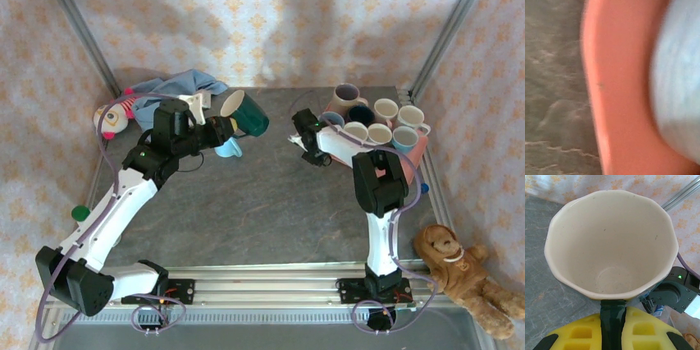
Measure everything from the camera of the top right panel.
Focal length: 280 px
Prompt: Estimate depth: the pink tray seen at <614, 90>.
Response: 104 millimeters

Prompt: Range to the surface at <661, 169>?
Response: 137 millimeters

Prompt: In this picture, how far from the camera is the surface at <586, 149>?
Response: 113 millimeters

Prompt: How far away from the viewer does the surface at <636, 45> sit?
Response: 104 millimeters

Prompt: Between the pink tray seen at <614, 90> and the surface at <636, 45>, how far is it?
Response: 18 millimeters

